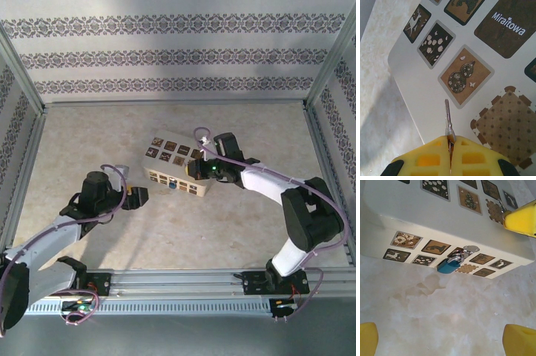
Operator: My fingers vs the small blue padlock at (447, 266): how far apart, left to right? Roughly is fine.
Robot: Right by 1 cm.
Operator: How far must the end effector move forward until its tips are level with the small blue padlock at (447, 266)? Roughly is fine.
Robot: 14 cm.
